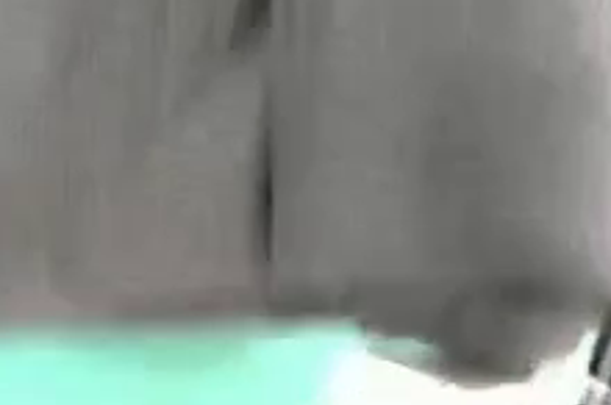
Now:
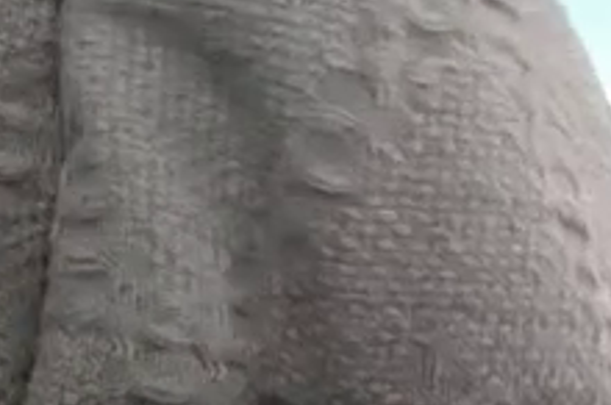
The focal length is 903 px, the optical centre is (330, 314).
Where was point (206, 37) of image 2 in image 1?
out of view
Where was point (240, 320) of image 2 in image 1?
out of view
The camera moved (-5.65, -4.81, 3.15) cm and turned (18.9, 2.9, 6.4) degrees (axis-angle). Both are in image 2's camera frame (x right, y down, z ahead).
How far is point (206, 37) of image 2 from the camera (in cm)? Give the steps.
Match in image 1: out of view, so can't triangulate
Depth by eye ≈ 11.5 cm
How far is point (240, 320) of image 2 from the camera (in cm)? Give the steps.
Match in image 1: out of view, so can't triangulate
Depth by eye ≈ 10.9 cm
